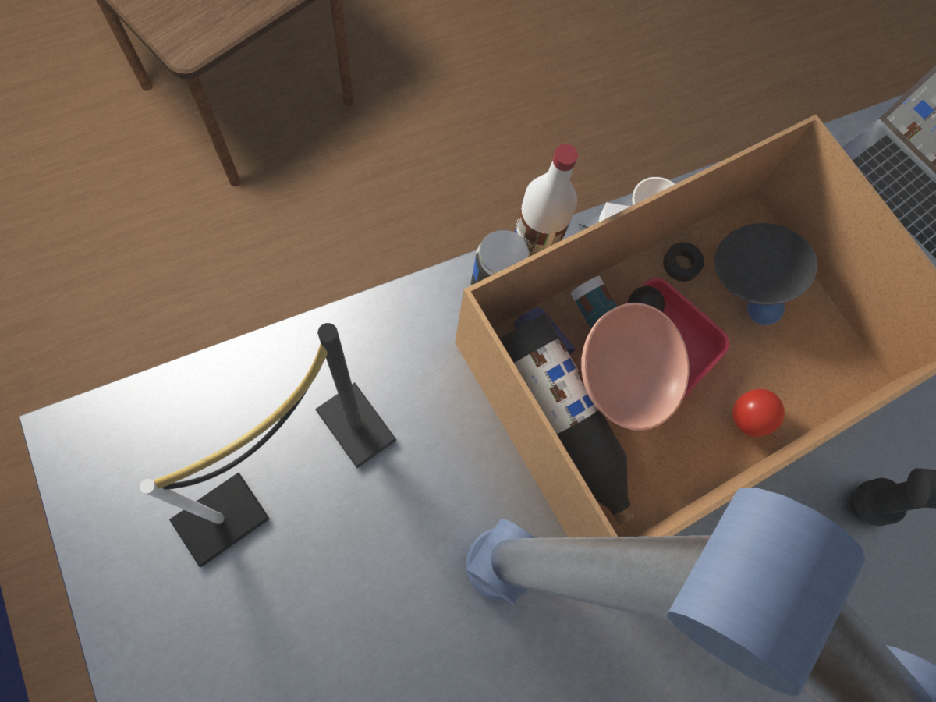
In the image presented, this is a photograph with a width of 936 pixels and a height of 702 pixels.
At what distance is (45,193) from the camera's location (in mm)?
1963

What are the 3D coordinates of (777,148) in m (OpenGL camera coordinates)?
(0.470, 0.308, -1.179)

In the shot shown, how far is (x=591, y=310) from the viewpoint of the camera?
1163 millimetres

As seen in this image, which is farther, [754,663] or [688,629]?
[688,629]

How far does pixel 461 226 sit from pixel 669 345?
3.210 ft

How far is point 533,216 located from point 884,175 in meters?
0.71

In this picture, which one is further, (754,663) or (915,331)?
(915,331)

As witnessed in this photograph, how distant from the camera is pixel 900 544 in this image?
118.0 cm

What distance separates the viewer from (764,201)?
1.34m

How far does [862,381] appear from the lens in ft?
4.12

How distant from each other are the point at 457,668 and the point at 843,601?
765 millimetres

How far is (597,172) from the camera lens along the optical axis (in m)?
2.09

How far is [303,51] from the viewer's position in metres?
2.15

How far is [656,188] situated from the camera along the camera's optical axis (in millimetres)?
1329

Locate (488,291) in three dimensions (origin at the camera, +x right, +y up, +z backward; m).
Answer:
(0.028, 0.082, -1.063)

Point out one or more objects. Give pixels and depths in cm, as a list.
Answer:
- bowl (765, 264): 125.5 cm

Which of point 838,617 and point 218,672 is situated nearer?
point 838,617

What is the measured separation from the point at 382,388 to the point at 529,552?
445mm
